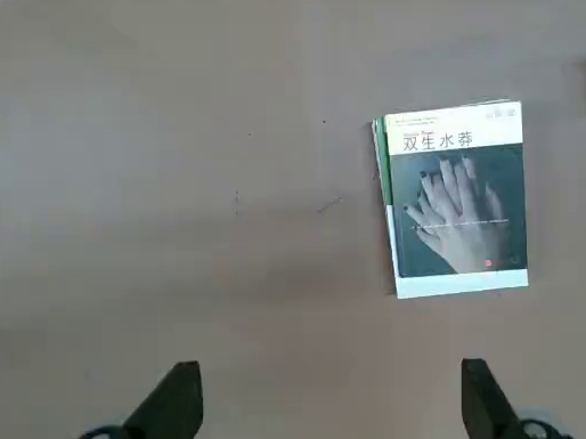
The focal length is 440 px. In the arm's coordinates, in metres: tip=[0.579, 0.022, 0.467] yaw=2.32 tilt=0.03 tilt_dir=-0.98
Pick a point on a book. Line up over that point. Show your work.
Book: at (457, 195)
Where the gripper would land: (364, 209)
Offset right in the image ≈ 0.119 m
Offset up in the image ≈ 0.023 m
Image right, in the arm's axes = (cos(yaw), sin(yaw)) = (cos(2.32), sin(2.32)) = (-0.681, 0.732)
Image up, in the arm's axes = (-sin(yaw), cos(yaw)) = (-0.732, -0.681)
Move = offset right × image right + offset up × image up = 0.119 × (-0.681, 0.732) + 0.023 × (-0.732, -0.681) = (-0.098, 0.071) m
Target = tip + move = (0.579, 0.022) + (-0.098, 0.071) = (0.481, 0.093) m
Distance to move = √((-0.098)² + 0.071²) = 0.121 m
Lined up before the move (within 0.02 m)? 0.121 ≥ 0.02, so no
